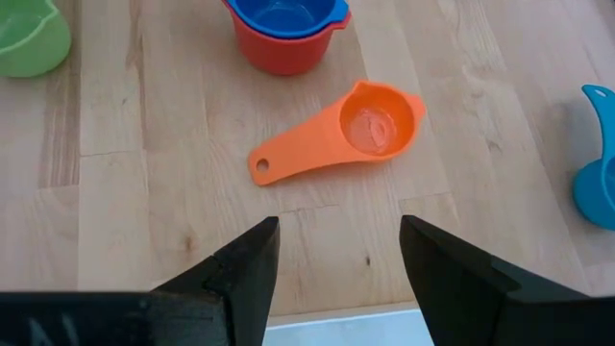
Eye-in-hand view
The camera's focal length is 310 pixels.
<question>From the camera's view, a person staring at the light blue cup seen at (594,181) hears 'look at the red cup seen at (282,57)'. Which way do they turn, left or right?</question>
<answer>left</answer>
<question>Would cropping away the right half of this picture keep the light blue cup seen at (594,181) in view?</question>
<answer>no</answer>
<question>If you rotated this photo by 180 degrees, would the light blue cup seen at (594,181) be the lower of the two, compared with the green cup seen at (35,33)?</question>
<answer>no</answer>
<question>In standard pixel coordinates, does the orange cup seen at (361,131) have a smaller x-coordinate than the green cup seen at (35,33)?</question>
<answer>no</answer>
